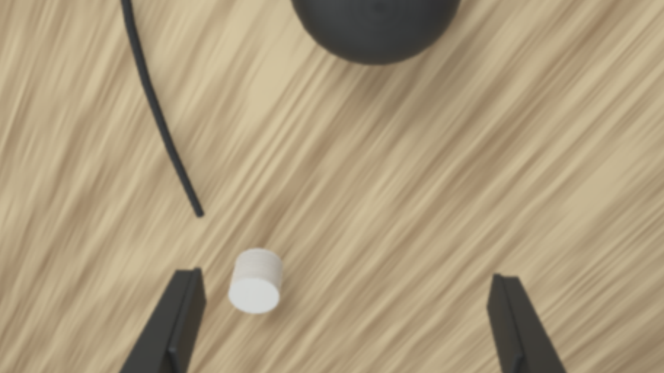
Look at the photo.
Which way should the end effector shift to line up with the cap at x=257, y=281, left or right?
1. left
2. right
1

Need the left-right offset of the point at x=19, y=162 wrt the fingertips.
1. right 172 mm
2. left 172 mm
2

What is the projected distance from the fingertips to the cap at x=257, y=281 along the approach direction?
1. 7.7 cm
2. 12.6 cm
2

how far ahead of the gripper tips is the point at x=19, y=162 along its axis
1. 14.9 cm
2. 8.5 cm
1

